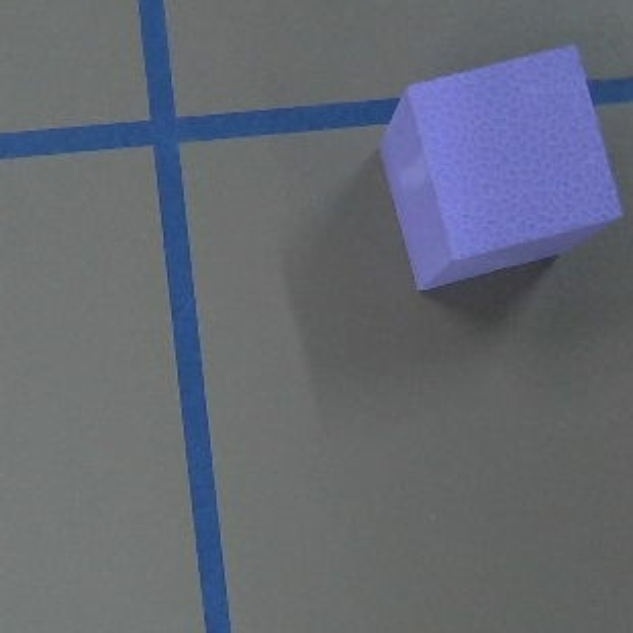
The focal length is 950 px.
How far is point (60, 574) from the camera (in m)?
0.368
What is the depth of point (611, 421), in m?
0.380
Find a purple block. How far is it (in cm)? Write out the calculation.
Position in the image: (493, 150)
Opposite edges: (392, 194), (601, 139)
Span in the image = √((601 − 392)² + (194 − 139)²) = 216 px
True span ≈ 7.8 cm
Distance from the camera = focal length × true span / span in the image = 950 × 7.8 / 216 = 34.3 cm
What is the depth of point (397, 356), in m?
0.376
